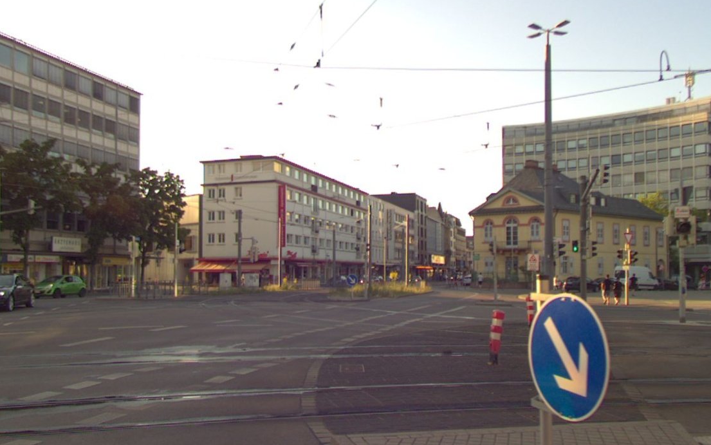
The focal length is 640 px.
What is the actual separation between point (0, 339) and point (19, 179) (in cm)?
3408

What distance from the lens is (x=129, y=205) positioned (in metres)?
52.9

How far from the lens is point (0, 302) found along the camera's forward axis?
76.6 feet

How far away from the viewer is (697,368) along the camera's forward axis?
32.5 ft

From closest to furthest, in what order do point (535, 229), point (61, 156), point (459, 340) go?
1. point (459, 340)
2. point (61, 156)
3. point (535, 229)

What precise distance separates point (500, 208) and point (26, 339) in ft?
227

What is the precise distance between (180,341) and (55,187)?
3896cm

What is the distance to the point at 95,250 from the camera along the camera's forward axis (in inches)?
2017

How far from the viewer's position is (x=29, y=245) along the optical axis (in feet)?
166

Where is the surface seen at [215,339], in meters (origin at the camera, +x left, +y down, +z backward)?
(2.96, 2.41, -13.34)

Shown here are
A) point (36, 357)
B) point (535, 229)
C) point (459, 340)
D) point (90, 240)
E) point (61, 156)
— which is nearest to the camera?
point (36, 357)

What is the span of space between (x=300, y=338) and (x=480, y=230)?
221 ft

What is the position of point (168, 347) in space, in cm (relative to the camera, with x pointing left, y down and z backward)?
(355, 231, -1193)

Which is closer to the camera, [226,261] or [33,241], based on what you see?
[33,241]

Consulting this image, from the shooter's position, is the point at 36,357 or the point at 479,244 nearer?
the point at 36,357

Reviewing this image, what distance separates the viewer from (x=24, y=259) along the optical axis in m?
48.2

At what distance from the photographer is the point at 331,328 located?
16.9 m

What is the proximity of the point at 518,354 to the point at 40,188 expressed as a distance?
1637 inches

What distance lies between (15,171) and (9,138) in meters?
7.87

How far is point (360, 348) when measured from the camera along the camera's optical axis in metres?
12.2

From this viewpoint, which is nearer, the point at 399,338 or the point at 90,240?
the point at 399,338

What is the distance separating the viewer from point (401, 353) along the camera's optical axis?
37.3 feet

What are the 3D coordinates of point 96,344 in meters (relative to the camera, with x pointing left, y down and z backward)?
(5.10, 2.34, -12.23)
